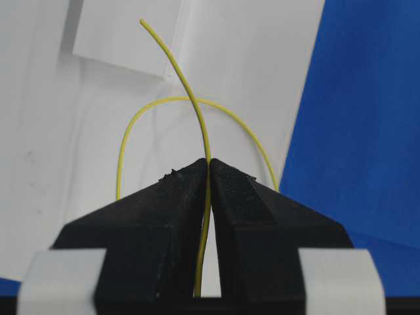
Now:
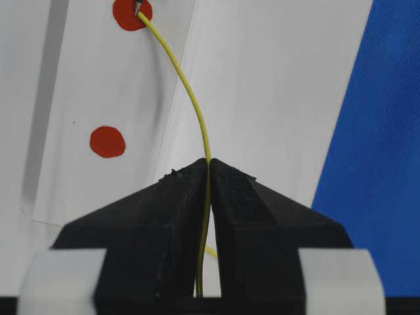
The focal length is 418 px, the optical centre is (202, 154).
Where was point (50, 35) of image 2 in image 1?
out of view
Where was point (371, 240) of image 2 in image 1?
[356, 109]
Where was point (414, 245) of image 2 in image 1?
[393, 114]
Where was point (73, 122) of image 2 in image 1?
out of view
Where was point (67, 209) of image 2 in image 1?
[99, 54]
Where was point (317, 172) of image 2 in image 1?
[307, 44]
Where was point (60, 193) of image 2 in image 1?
[94, 40]
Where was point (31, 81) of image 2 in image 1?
out of view
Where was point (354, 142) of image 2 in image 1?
[337, 20]
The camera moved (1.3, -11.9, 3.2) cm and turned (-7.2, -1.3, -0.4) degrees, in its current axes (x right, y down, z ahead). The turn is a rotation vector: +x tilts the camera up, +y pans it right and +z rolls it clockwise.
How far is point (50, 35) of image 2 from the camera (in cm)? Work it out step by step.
Match in image 1: out of view, so can't triangulate
Depth by eye ≈ 21.0 cm
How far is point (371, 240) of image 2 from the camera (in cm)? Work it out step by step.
Match in image 1: (356, 109)
Lens distortion: small
Without the rotation = (356, 109) rotated by (7.2, 1.3, 0.4) degrees = (371, 55)
Disparity in y = 55 - 240 = -185 px
Pixels from centre = 55 - 154 = -99 px
Depth = (focal length × move down - pixels from centre × move ahead) / disparity = (418 × (-11.9) - (-99) × 3.2) / (-185) = (-4974.2 - (-316.8)) / (-185) = -4657.4 / (-185) = 25.2 cm
